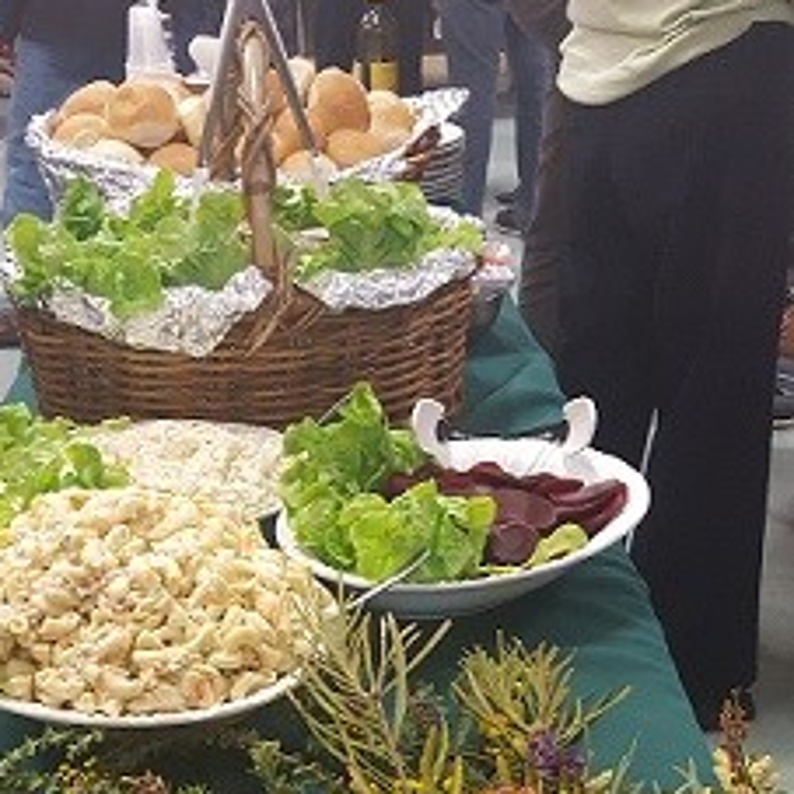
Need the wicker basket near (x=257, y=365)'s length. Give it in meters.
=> Approx. 0.51 m.
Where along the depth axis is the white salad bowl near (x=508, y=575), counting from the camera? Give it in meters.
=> Approx. 2.82 m.
